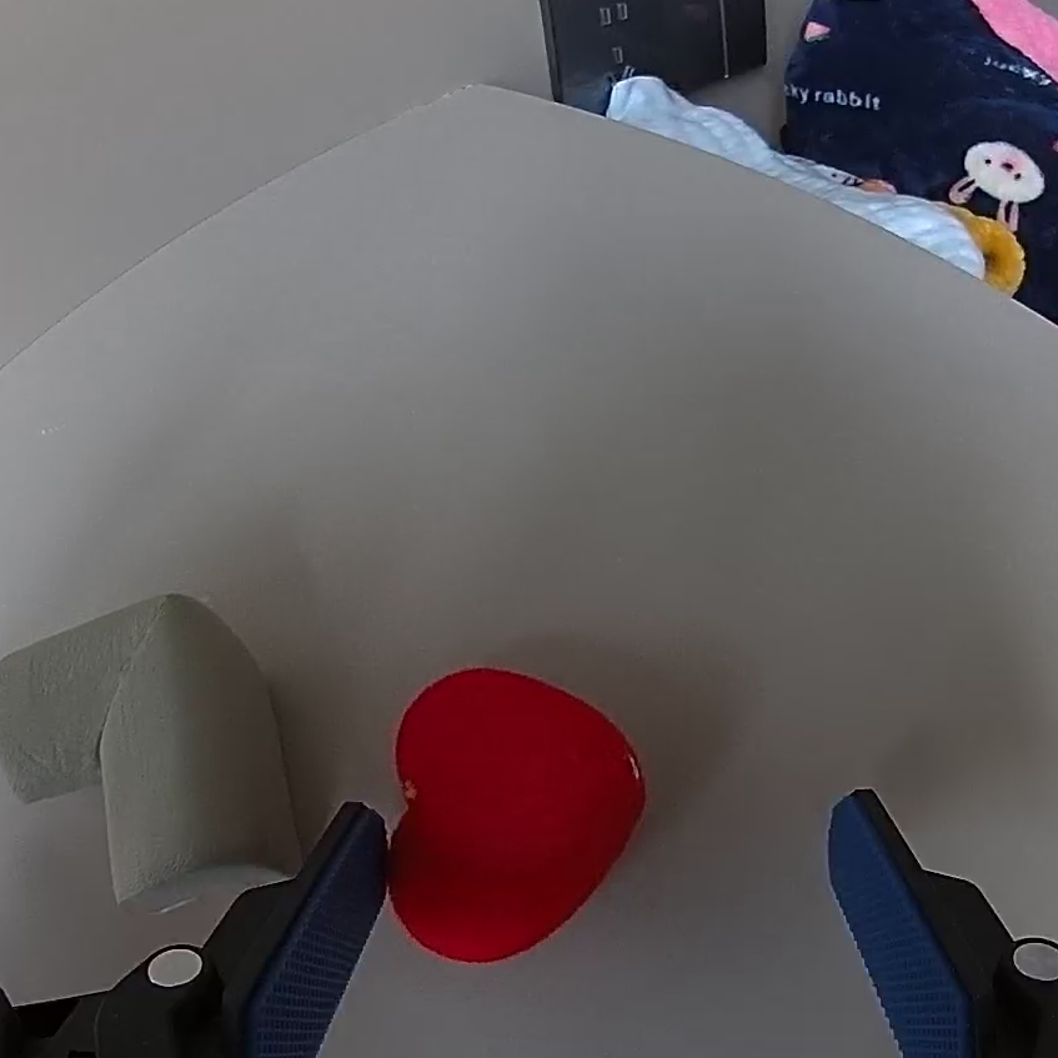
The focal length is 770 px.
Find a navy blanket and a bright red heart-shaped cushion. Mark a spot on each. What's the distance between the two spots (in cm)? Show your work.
Navy blanket: at (1006, 151), depth ≈ 29.9 cm
Bright red heart-shaped cushion: at (512, 813), depth ≈ 11.5 cm
Gap in the image plane ≈ 34.3 cm
Depth gap = 29.9 − 11.5 = 18.4 cm
Distance = √(gap in the image plane² + depth gap²) = √(34.3² + 18.4²) = 38.9 cm
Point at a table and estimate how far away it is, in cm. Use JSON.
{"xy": [606, 426], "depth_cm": 18.2}
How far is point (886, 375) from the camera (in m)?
0.185
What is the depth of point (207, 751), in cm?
11.4
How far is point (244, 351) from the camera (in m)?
0.214
